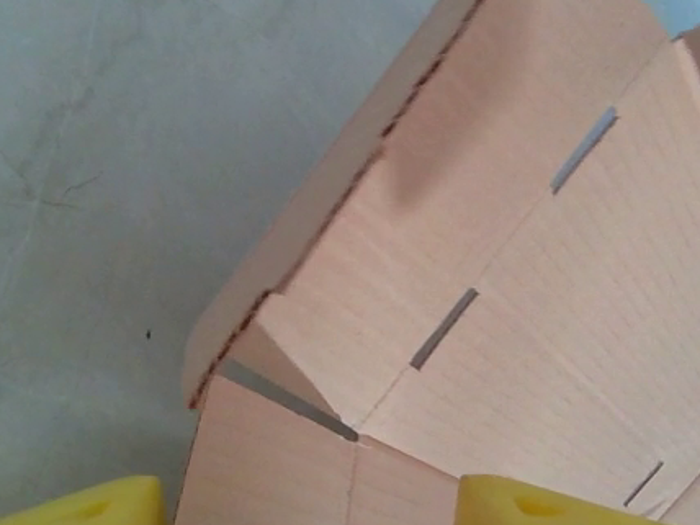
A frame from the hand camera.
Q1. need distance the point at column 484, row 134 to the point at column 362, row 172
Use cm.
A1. Roughly 2.6 cm.

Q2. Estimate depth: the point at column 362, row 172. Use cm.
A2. Roughly 10.2 cm.

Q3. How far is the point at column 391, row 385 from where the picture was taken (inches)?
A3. Roughly 5.0 in.

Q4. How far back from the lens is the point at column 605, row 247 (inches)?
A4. Roughly 5.9 in.

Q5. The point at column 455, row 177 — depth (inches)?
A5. Roughly 4.5 in.

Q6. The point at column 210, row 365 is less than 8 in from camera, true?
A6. Yes.

